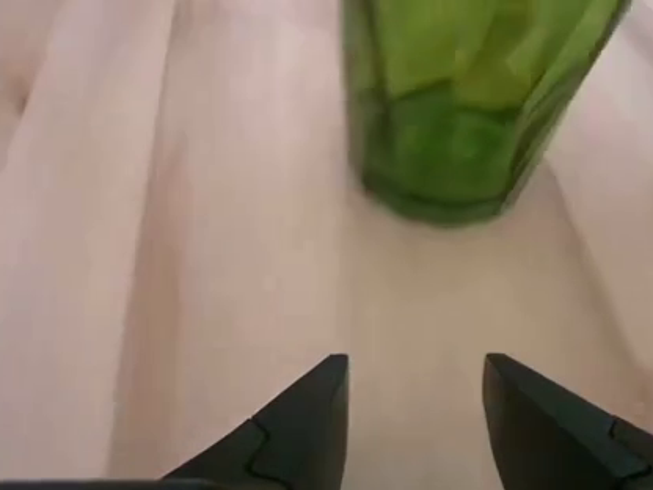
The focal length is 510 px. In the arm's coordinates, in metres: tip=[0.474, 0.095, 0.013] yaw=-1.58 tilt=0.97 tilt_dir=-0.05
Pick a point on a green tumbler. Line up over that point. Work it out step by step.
Green tumbler: at (468, 68)
Where the gripper would land: (411, 413)
Offset right in the image ≈ 0.009 m
Offset up in the image ≈ 0.063 m
Image right, in the arm's axes = (cos(yaw), sin(yaw)) = (cos(-1.58), sin(-1.58)) = (-0.009, -1.000)
Image up, in the arm's axes = (-sin(yaw), cos(yaw)) = (1.000, -0.009)
Move = offset right · image right + offset up · image up = 0.009 · (-0.009, -1.000) + 0.063 · (1.000, -0.009) = (0.063, -0.010) m
Goal = tip + move = (0.474, 0.095) + (0.063, -0.010) = (0.537, 0.085) m
Length of the move = √(0.063² + (-0.010)²) = 0.064 m
Already lined up (within 0.02 m)? 0.064 ≥ 0.02, so no
